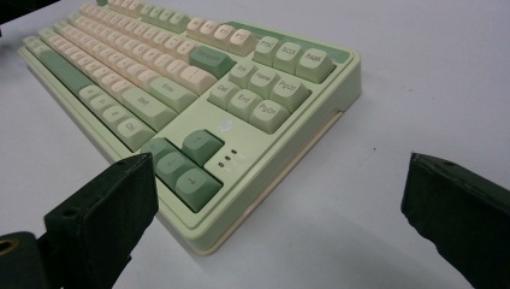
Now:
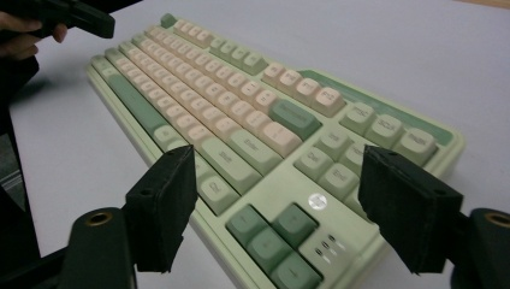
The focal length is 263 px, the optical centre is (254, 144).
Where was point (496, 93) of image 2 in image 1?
[405, 27]
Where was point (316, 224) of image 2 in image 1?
[222, 143]
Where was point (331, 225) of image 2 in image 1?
[234, 141]
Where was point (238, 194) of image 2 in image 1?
[154, 131]
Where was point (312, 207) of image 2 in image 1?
[219, 130]
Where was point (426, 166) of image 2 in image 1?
[323, 82]
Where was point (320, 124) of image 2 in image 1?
[234, 63]
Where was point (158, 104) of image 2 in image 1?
[85, 68]
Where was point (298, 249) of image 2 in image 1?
[204, 166]
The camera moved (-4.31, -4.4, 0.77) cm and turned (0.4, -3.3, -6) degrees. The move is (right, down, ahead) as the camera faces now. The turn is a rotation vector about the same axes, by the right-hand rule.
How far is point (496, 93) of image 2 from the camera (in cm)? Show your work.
Match in image 1: (405, 27)
Lens distortion: small
With the camera's turn undone = (405, 27) rotated by (-0.4, 3.3, 6) degrees = (437, 43)
Parallax in x = 437 - 496 = -59 px
Pixels from centre = 437 - 254 = 183 px
Depth = (focal length × move right - pixels from centre × move ahead) / parallax = (263 × (-4.31) - 183 × 0.77) / (-59) = (-1133.53 - 140.91) / (-59) = -1274.44 / (-59) = 21.6 cm
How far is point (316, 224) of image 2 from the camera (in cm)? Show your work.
Match in image 1: (222, 143)
Lens distortion: small
With the camera's turn undone = (222, 143) rotated by (-0.4, 3.3, 6) degrees = (237, 142)
Parallax in y = 142 - 224 = -82 px
Pixels from centre = 142 - 144 = -2 px
Depth = (focal length × move down - pixels from centre × move ahead) / parallax = (263 × (-4.4) - (-2) × 0.77) / (-82) = (-1157.2 - (-1.54)) / (-82) = -1155.66 / (-82) = 14.1 cm
